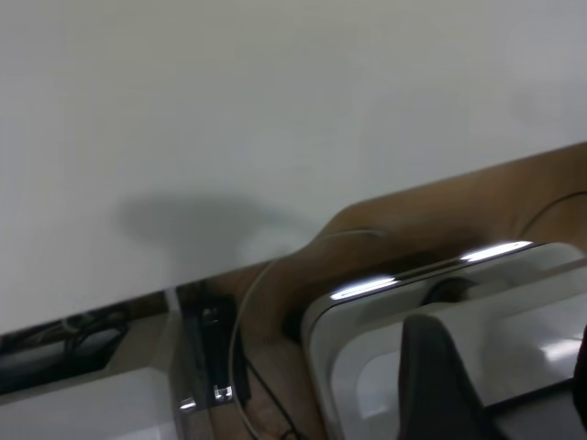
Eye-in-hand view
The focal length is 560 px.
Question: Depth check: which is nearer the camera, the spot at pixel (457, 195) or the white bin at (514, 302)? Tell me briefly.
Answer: The white bin at (514, 302) is the nearer one.

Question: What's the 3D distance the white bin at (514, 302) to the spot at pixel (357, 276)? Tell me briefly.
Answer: Around 56 cm, point to point.

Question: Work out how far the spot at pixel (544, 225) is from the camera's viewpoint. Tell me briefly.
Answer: It's 141 cm away.

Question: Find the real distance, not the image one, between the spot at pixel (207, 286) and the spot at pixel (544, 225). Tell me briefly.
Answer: ~84 cm

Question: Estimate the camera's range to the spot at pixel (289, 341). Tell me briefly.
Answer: Approximately 131 cm.

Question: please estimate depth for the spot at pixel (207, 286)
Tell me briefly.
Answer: Approximately 126 cm.

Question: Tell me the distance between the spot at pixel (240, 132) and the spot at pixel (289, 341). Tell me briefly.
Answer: They're about 95 cm apart.

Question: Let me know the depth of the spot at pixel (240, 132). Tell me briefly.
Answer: It's roughly 42 cm from the lens.

